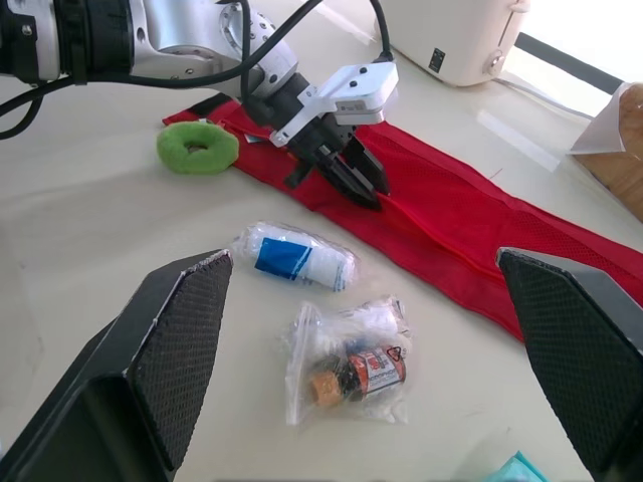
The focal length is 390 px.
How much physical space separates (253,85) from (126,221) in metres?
0.157

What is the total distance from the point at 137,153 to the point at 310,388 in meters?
0.286

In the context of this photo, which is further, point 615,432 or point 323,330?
point 323,330

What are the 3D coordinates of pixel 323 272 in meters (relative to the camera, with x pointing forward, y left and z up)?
(0.310, 0.000, -0.025)

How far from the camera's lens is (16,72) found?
25.3 centimetres

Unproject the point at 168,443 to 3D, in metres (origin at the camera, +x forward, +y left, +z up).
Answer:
(0.065, 0.026, -0.034)

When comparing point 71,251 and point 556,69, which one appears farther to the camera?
point 556,69

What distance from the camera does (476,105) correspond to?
23.36 inches

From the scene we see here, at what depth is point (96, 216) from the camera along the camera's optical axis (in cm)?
32.9

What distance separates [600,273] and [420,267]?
268mm

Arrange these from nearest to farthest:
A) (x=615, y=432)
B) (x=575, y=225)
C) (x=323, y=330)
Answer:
1. (x=615, y=432)
2. (x=323, y=330)
3. (x=575, y=225)

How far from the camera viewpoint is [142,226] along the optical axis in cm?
33.0

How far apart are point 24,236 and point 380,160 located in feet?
1.098

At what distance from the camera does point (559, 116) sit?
2.020 ft

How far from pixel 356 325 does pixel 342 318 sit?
0.012 meters

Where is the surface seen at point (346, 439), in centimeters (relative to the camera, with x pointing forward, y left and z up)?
(24.4, -1.4, -12.5)

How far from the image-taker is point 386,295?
1.042 feet

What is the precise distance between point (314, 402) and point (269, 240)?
4.96 inches

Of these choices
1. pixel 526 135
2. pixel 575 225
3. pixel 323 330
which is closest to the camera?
pixel 323 330

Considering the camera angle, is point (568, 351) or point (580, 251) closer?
point (568, 351)

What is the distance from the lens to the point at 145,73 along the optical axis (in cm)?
28.4

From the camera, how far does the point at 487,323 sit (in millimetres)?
319

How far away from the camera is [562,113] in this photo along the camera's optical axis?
0.625 metres
